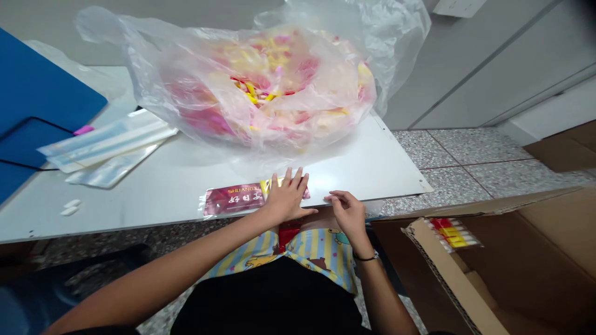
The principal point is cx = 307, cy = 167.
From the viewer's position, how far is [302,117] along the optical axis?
0.366 m

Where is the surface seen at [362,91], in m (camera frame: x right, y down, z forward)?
(0.141, -0.256, 0.373)

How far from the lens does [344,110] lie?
0.357 metres

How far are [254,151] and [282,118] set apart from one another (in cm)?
12.3

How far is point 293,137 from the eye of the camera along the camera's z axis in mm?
351

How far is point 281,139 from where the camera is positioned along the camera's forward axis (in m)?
0.343

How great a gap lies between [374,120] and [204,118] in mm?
543

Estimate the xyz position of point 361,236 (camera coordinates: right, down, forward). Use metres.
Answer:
(0.098, 0.168, 0.268)

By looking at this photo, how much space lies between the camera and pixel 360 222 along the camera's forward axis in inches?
10.87

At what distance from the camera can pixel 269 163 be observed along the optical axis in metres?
0.342

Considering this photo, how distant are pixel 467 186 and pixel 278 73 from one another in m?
1.834

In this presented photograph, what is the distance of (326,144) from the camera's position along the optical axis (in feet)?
1.240

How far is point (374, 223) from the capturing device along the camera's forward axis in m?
0.539

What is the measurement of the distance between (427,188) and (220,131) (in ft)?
1.888

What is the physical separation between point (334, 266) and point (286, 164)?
0.339m

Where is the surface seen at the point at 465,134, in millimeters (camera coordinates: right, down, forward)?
(1843, -498, 1698)

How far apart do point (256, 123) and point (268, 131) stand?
1.16 inches

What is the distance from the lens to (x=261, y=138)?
31.1 cm
